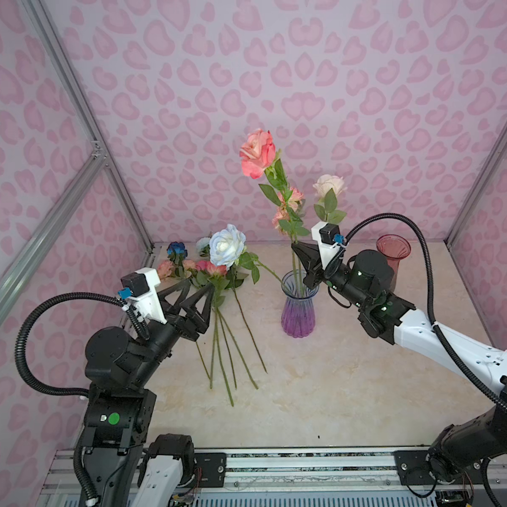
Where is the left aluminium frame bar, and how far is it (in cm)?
(75, 189), 81.5 cm
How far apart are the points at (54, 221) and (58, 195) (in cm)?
10.3
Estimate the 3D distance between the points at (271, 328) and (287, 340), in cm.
6.1
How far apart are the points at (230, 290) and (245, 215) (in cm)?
29.3
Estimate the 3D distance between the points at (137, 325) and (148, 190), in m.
0.75
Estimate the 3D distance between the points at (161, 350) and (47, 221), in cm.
47.9
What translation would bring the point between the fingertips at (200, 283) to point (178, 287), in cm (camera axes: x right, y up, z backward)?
-4.2, -0.7, 0.0
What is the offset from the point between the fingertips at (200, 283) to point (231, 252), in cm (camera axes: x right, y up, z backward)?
5.8, 5.9, -1.5
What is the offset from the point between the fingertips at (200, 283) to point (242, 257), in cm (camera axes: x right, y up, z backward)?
7.5, 5.1, -4.5
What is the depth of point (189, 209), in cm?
115.9
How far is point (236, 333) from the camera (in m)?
0.98
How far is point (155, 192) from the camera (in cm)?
109.1
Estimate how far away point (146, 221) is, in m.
1.19
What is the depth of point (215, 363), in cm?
92.1
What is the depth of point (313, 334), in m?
0.97
